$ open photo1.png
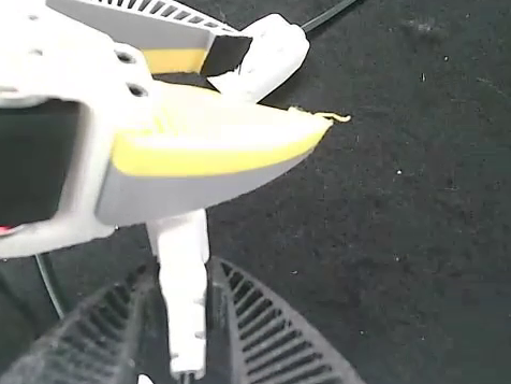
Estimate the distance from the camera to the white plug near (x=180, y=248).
114 mm.
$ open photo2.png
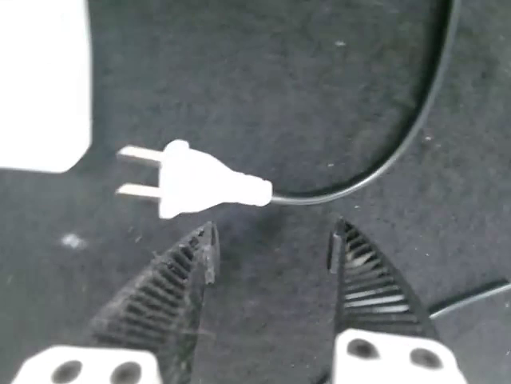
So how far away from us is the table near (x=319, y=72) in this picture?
122 mm.
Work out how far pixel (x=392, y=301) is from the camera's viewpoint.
90 mm.
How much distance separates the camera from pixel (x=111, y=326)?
83 mm.
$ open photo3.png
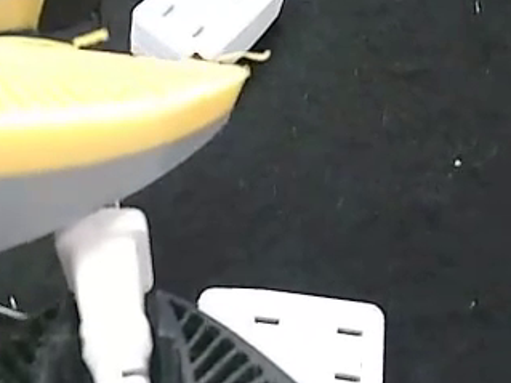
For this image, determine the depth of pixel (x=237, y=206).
218 mm.
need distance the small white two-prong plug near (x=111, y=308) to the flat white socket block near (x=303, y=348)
71 mm.
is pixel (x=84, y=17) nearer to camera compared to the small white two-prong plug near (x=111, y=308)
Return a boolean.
False
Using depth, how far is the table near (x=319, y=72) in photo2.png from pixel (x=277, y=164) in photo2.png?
35 mm.
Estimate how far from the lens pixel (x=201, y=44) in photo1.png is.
132 mm.
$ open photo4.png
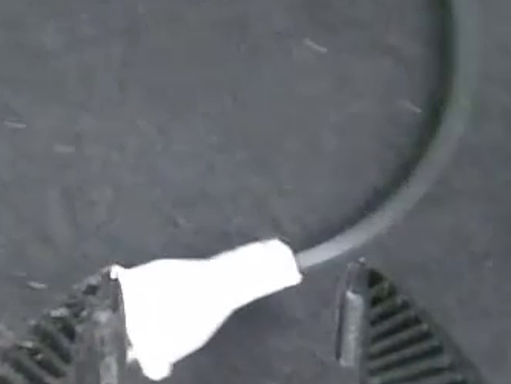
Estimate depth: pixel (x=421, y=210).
151 mm.
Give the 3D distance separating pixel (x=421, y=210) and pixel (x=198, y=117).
51 mm.
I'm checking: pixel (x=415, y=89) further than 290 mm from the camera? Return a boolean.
False
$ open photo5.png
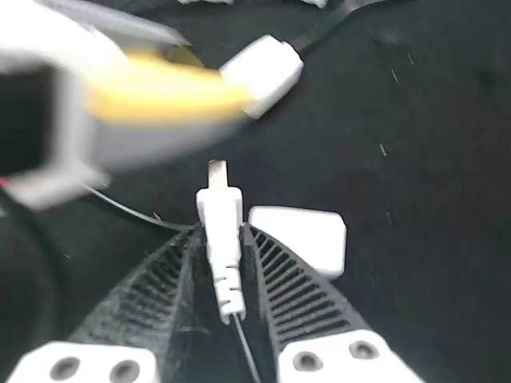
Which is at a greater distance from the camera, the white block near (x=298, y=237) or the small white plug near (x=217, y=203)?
The white block.
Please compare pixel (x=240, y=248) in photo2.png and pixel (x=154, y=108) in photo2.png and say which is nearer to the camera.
Pixel (x=154, y=108) in photo2.png.
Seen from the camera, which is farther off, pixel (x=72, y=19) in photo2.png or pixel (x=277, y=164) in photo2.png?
Pixel (x=277, y=164) in photo2.png.
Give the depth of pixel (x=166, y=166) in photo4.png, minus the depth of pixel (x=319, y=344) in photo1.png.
46 mm.
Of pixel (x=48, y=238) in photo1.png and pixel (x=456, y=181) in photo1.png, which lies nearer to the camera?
Pixel (x=48, y=238) in photo1.png.
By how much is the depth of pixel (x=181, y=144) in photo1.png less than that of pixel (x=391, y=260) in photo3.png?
135 mm.
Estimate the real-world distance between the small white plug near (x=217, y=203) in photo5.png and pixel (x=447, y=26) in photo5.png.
241 mm.
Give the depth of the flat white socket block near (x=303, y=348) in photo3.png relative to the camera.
174 mm.
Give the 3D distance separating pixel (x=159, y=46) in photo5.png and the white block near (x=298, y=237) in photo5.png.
101 mm.
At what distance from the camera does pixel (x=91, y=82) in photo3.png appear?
96 mm.
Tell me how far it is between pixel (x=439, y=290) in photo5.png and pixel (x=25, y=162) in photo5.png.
198 mm.
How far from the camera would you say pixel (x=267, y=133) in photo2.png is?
128 mm.
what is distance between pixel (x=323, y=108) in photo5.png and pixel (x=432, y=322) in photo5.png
135 mm.
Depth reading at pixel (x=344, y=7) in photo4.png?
131 mm.
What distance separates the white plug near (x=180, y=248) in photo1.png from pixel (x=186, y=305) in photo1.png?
13 mm.
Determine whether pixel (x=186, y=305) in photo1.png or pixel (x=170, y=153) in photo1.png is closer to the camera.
Pixel (x=170, y=153) in photo1.png.
